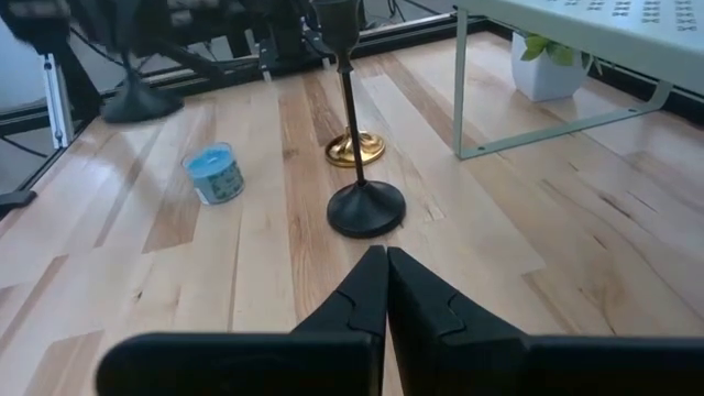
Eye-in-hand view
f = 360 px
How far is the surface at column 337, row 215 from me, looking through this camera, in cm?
30 centimetres from the camera.

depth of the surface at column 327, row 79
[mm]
I'd say 584 millimetres.

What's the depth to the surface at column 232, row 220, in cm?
That's 33 centimetres.

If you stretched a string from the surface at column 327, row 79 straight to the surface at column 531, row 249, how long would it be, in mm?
Around 436 millimetres, point to point.

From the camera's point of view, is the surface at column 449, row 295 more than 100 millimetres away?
no

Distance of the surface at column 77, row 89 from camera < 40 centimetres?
no

